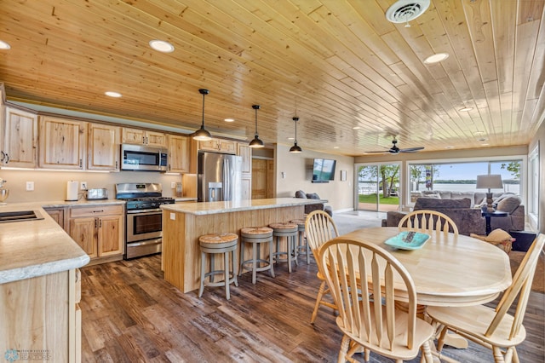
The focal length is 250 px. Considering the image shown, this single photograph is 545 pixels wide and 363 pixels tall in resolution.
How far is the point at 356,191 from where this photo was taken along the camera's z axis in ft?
36.3

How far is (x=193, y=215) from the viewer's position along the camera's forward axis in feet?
9.78

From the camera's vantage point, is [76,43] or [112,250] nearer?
[76,43]

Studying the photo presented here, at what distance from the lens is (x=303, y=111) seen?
13.2 ft

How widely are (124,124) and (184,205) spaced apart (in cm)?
210

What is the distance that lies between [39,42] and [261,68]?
1.88 meters

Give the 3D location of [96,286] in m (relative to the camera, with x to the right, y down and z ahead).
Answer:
(-2.12, 1.27, 3.02)

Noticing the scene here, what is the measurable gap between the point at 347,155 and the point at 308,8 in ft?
31.1

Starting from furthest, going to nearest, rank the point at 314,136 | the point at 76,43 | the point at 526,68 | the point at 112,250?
1. the point at 314,136
2. the point at 112,250
3. the point at 526,68
4. the point at 76,43

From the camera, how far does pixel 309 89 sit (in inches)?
122

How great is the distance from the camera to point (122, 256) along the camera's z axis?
13.3ft

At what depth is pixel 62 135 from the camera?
3.68m

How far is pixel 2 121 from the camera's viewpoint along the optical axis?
9.19ft

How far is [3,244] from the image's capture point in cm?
133

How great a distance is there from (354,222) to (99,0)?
760 cm

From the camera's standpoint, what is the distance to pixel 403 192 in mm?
9680

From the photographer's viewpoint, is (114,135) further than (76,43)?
Yes

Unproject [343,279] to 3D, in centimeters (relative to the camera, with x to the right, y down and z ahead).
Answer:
(39, 54, 137)

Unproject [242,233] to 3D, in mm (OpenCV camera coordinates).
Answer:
(-395, 684, 3273)

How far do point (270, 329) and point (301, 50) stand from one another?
2.45 meters

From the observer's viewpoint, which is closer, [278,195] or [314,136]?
[314,136]

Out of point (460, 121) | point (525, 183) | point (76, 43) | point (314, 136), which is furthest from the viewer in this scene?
point (525, 183)

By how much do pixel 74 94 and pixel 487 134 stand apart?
26.5ft
